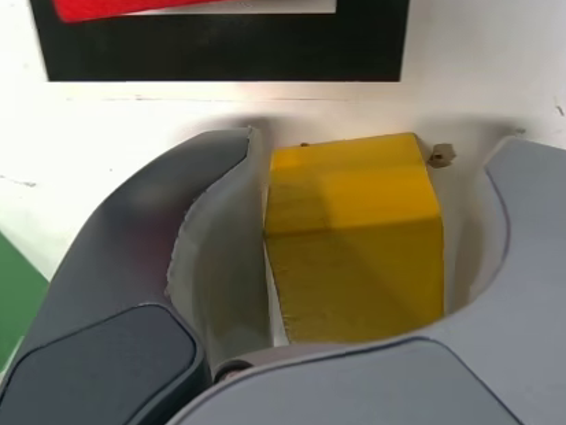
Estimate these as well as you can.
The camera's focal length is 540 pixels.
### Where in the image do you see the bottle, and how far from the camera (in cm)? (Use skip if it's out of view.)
skip

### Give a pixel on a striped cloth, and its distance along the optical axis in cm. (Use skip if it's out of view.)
skip

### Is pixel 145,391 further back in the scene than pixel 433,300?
No.

